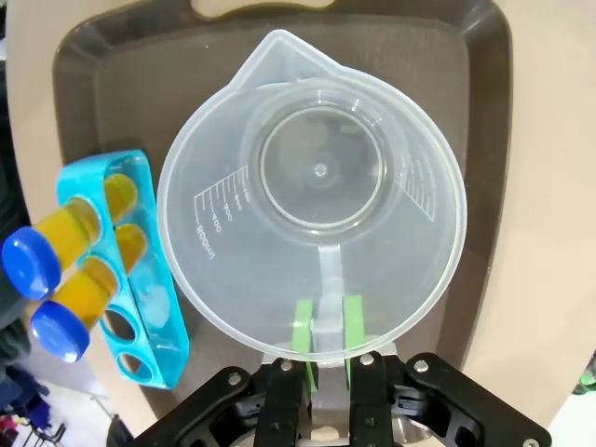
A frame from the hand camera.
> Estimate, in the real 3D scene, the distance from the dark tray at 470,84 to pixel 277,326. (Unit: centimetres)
My estimate is 18.2 centimetres.
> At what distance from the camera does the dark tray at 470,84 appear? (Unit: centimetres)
Its depth is about 18.1 centimetres.
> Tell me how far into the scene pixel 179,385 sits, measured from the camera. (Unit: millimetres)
Estimated at 303 millimetres.
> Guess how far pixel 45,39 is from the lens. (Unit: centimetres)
Looks like 17.8 centimetres.
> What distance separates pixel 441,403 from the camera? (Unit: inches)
Maybe 3.3 inches.
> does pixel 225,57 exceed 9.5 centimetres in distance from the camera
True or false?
true
